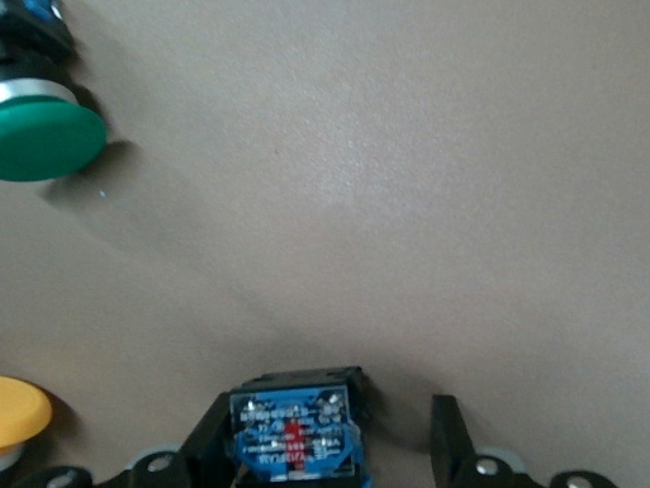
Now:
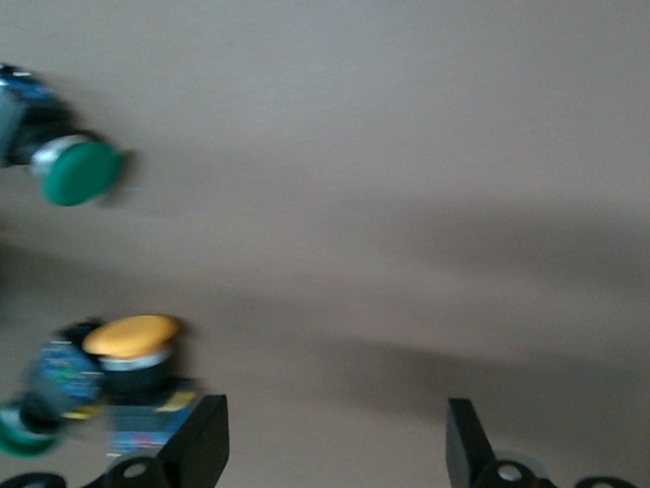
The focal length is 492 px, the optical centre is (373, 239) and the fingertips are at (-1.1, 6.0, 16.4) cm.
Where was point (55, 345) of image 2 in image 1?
out of view
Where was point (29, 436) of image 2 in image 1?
out of view
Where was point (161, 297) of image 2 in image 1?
[54, 355]
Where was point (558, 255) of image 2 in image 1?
out of view
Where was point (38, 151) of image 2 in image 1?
out of view
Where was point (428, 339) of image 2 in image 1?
out of view
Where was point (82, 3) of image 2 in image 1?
out of view
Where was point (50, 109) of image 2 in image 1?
[41, 34]
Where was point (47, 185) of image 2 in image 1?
out of view
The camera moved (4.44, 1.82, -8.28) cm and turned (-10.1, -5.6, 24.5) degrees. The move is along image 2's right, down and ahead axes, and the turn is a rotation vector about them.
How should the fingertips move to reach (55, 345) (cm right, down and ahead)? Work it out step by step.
Same point in image 1: out of view, so can't triangulate
Estimated depth ≈ 25.8 cm
Right of the camera ≈ -16.9 cm
Down from the camera ≈ 5.6 cm
Offset = (right, down, depth) − fingertips = (-16.9, 5.6, 25.8) − (-1.1, 6.0, 16.4) = (-15.8, -0.4, 9.4) cm
Between the fingers? no
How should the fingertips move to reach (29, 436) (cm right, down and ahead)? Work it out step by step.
Same point in image 1: out of view, so can't triangulate
Estimated depth ≈ 26.9 cm
Right of the camera ≈ -19.0 cm
Down from the camera ≈ 11.0 cm
Offset = (right, down, depth) − fingertips = (-19.0, 11.0, 26.9) − (-1.1, 6.0, 16.4) = (-17.9, 5.0, 10.5) cm
Between the fingers? no
